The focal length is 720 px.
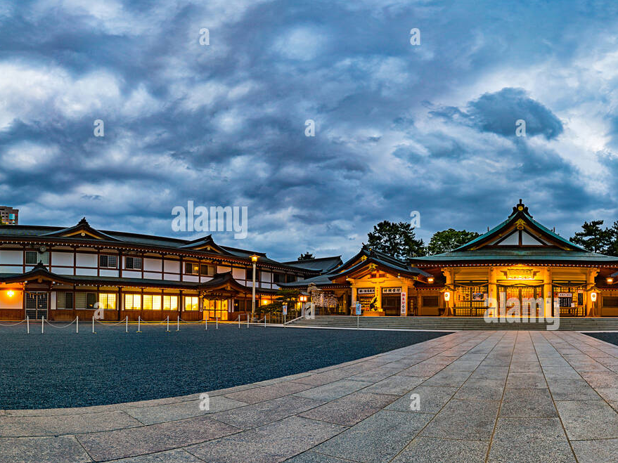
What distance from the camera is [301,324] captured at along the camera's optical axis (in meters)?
39.1

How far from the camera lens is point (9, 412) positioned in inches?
290

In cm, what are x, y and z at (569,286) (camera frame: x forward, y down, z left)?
(3914, 310, -1498)

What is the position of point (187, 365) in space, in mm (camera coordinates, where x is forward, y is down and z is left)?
(13125, 2338, 1808)

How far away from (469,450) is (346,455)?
87cm

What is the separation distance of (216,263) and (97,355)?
1601 inches

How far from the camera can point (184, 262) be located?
56648 mm

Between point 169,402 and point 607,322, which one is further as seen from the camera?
point 607,322

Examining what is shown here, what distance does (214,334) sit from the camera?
29209mm

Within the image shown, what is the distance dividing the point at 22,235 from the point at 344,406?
52.0m

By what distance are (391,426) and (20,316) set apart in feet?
161

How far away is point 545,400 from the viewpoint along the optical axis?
668cm

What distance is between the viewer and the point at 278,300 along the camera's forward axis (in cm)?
5773

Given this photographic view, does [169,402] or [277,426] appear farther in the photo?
[169,402]

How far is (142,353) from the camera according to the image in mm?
17478

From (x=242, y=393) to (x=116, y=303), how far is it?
47.3 meters

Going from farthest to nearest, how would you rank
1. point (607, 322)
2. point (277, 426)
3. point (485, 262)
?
point (485, 262) > point (607, 322) > point (277, 426)

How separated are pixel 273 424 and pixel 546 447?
228 centimetres

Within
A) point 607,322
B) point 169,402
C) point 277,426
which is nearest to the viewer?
point 277,426

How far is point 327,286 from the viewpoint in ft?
153

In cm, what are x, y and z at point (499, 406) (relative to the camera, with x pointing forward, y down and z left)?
(651, 166, -181)

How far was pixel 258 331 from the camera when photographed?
104 ft
